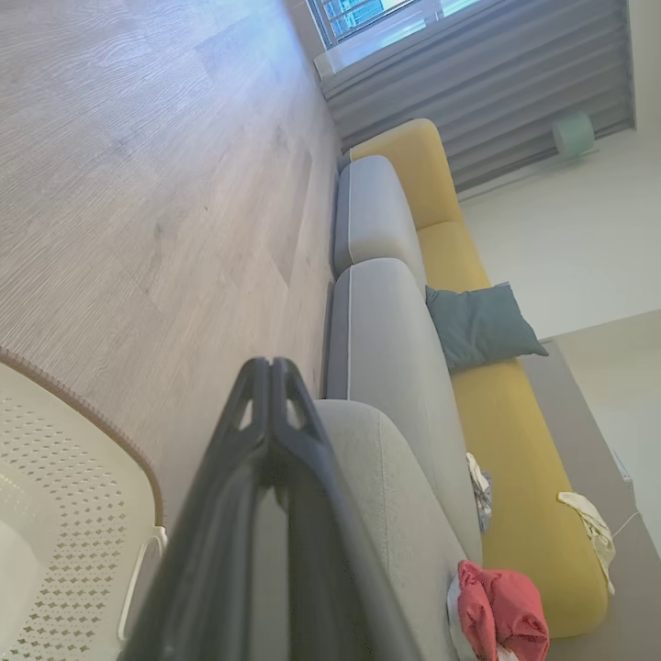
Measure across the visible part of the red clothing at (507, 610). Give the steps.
Actual span ≈ 11.0 cm
Opposite edges: (458, 610), (542, 610)
Span in the image = 542 − 458 = 84 px
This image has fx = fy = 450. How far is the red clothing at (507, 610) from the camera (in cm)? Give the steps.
Depth = focal length × actual span / span in the image = 450 × 11.0 / 84 = 58.9 cm
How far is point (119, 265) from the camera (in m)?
0.78
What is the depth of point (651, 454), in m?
1.95
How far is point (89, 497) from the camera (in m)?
0.51
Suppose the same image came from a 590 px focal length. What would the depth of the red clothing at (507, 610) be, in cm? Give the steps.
Depth = focal length × actual span / span in the image = 590 × 11.0 / 84 = 77.3 cm
